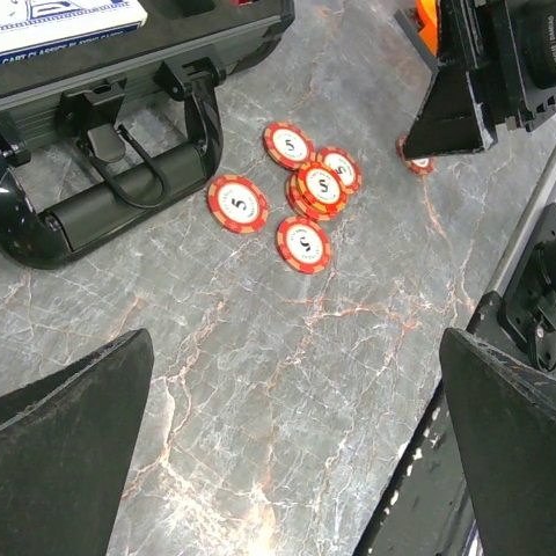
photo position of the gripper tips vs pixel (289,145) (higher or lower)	lower
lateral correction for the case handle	left
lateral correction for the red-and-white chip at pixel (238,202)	left
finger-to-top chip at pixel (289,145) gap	22.6 centimeters
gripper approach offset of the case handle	7.1 centimeters
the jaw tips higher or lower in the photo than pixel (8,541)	higher
